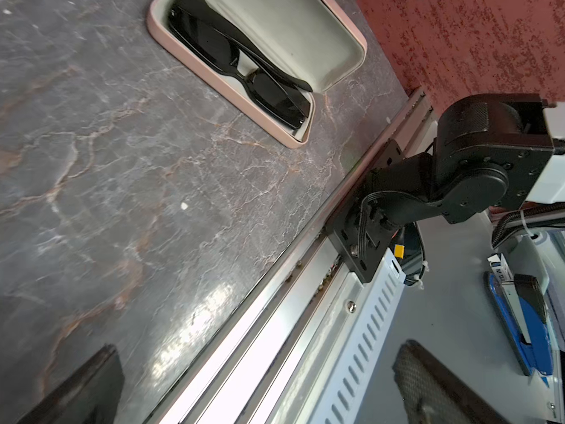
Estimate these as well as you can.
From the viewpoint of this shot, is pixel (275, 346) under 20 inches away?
Yep.
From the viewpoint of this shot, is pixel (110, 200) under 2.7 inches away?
Nope.
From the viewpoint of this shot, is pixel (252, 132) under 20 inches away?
Yep.
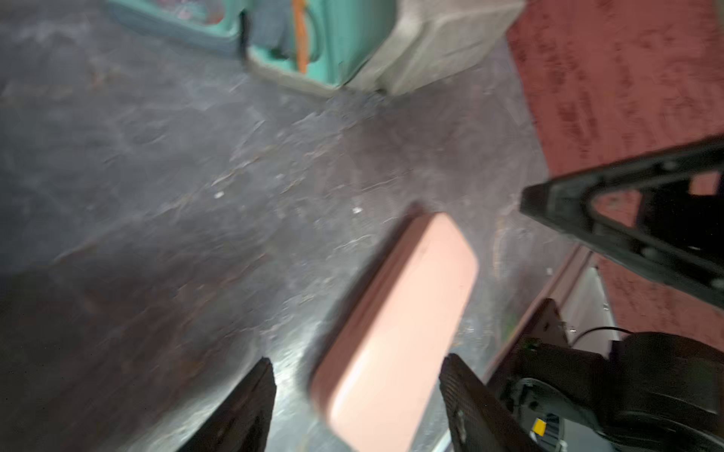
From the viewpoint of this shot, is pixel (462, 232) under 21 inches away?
Yep.
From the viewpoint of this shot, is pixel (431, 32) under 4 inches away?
Nope.
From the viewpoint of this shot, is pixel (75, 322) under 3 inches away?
Nope.
